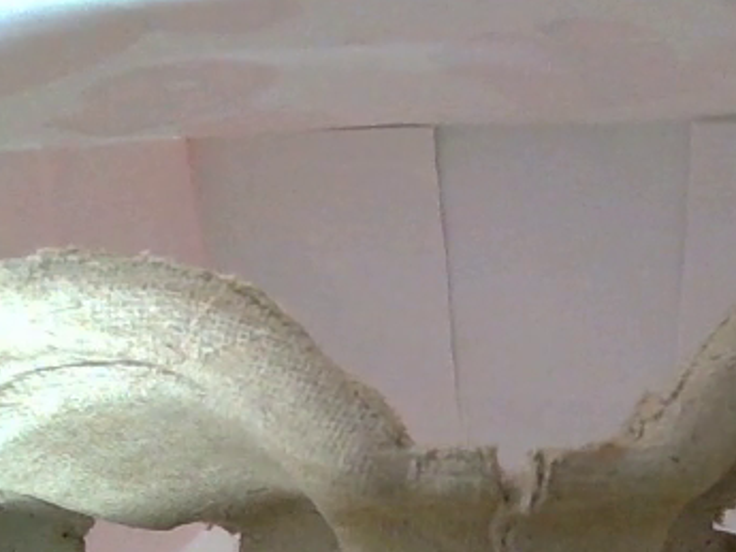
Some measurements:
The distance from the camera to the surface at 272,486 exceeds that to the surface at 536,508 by 0.032m.
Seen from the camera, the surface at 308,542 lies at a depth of 0.102m.
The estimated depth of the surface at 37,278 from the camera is 0.077m.
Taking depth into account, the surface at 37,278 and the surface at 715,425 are 0.059m apart.
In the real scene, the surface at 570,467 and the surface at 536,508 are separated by 0.005m, point to point.
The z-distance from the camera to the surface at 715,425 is 0.064m.
